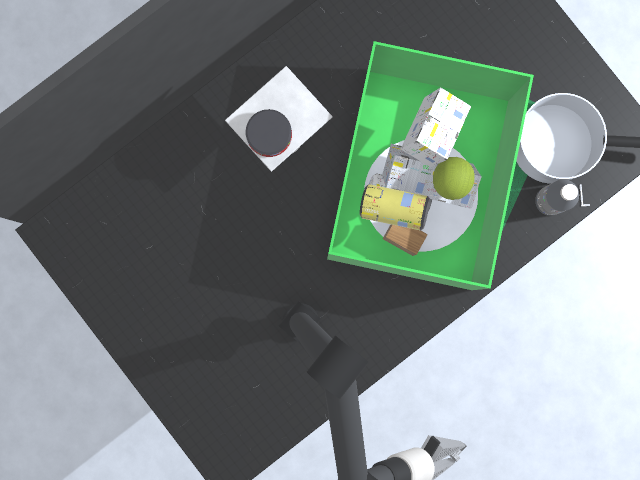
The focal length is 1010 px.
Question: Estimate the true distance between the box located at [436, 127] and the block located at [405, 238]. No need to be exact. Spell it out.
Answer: Twenty-five centimetres.

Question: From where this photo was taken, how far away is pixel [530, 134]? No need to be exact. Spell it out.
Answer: Two hundred six centimetres.

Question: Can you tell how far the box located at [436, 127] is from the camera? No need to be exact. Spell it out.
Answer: One hundred eighty-three centimetres.

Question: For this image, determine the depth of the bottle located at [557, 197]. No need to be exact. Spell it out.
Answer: One hundred ninety-two centimetres.

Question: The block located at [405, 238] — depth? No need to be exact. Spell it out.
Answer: One hundred ninety-seven centimetres.

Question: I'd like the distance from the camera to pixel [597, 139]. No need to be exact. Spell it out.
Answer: Two hundred two centimetres.

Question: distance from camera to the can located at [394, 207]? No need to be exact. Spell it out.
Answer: One hundred eighty-six centimetres.

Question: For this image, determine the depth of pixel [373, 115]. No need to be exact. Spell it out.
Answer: Two hundred six centimetres.

